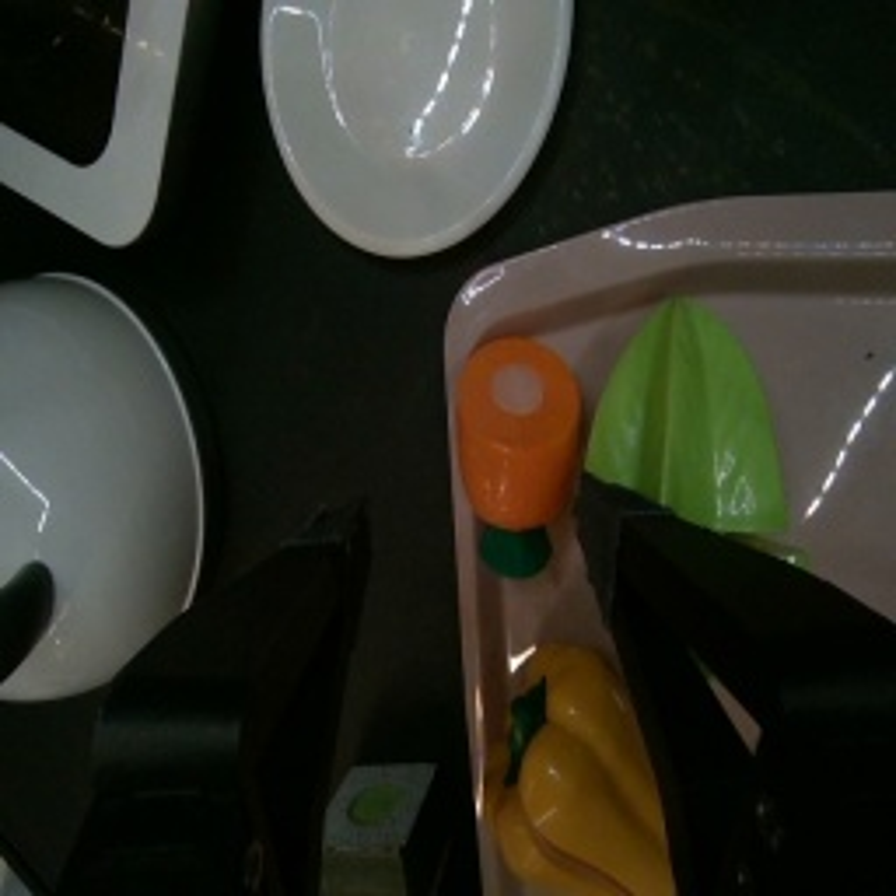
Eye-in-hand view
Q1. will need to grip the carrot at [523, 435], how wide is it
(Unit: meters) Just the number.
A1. 0.033

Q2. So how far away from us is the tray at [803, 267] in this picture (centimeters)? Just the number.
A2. 14.4

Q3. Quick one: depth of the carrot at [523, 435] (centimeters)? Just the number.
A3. 15.0

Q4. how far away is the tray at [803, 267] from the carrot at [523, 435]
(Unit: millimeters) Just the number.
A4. 81

